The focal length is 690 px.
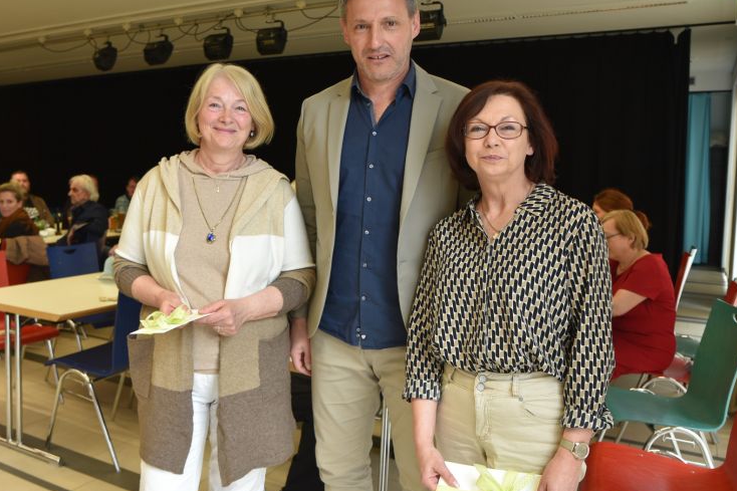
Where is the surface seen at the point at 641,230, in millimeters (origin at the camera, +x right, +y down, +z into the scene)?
(1390, -77, 3580)

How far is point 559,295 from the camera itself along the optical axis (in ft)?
5.01

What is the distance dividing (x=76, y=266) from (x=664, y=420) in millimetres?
3624

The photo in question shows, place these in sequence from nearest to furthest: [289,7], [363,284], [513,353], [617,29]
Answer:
[513,353], [363,284], [289,7], [617,29]

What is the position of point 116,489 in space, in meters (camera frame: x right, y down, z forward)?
(-1.15, 1.12, 3.14)

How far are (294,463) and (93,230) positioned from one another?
4.00 meters

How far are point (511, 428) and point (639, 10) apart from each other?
776 cm

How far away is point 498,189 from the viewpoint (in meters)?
1.64

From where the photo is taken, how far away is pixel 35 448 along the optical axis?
3.53 metres

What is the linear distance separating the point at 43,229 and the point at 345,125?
255 inches

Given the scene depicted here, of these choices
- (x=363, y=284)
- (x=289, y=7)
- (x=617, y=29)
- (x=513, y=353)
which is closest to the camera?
(x=513, y=353)

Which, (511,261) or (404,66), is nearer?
(511,261)

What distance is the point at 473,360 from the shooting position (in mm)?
1600

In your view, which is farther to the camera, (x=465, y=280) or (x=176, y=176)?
(x=176, y=176)

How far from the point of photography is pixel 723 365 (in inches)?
107

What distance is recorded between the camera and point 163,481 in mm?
1975

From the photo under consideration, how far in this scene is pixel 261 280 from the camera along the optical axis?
197 cm

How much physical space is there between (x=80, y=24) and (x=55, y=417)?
6.50 metres

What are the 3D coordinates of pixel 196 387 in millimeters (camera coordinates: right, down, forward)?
(-496, 407, 1979)

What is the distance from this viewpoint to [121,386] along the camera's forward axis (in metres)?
4.06

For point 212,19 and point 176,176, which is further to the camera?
point 212,19

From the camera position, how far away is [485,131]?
1.61 meters

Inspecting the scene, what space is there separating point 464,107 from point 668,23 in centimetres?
837
